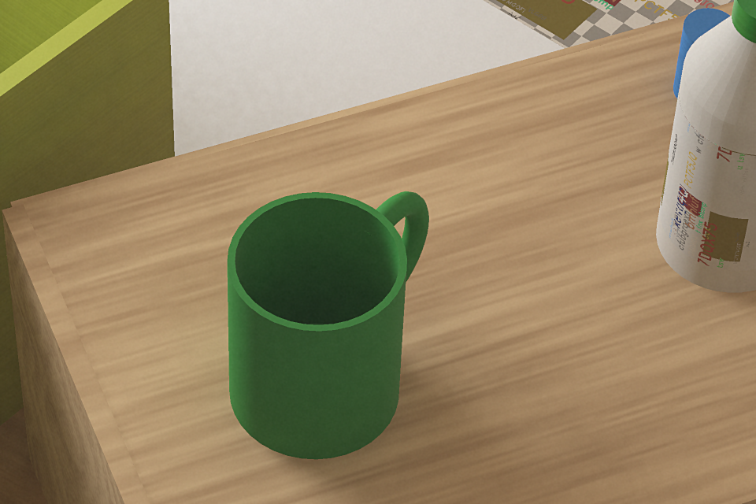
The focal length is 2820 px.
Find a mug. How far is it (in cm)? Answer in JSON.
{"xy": [320, 283], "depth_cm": 116.5}
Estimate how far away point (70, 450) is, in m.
1.229
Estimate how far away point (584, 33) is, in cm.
276.3
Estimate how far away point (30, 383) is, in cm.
129.1
